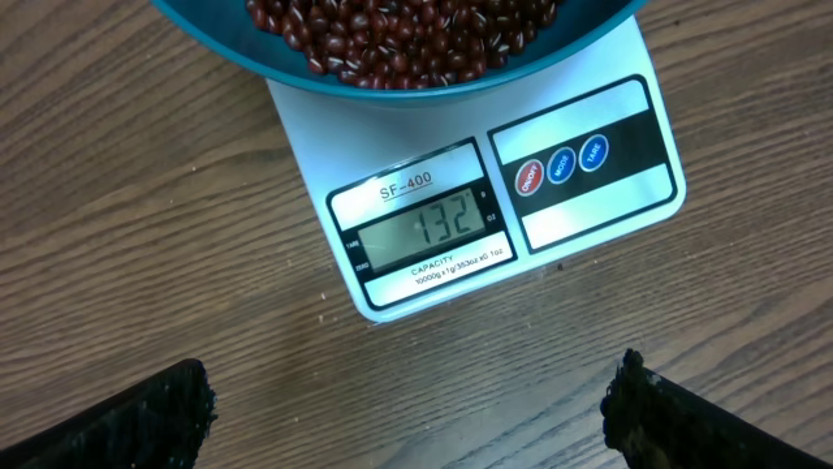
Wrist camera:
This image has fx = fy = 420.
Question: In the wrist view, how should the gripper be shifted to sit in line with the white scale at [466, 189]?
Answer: 2.1 cm to the right and 1.1 cm up to line up with the white scale.

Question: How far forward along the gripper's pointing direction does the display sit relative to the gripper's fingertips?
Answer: Still 9.5 cm.

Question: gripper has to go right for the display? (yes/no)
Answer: yes

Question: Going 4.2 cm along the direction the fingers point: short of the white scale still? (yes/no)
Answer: yes

